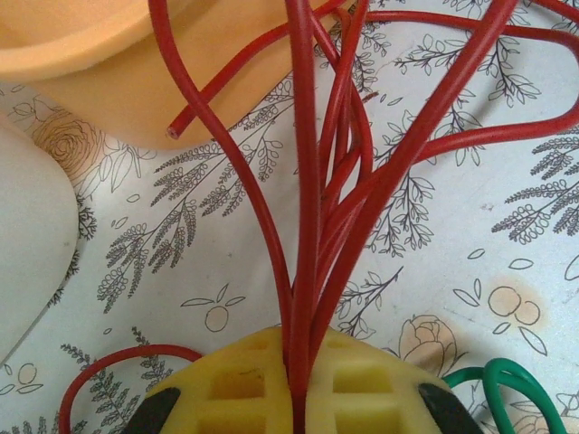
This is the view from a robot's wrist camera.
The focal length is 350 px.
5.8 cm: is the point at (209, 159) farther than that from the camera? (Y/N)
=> Y
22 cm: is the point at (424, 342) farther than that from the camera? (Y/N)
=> N
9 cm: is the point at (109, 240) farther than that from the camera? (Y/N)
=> Y
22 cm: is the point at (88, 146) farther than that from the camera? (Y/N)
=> N
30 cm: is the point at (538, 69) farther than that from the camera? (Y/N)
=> N
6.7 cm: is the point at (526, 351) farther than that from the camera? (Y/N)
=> Y
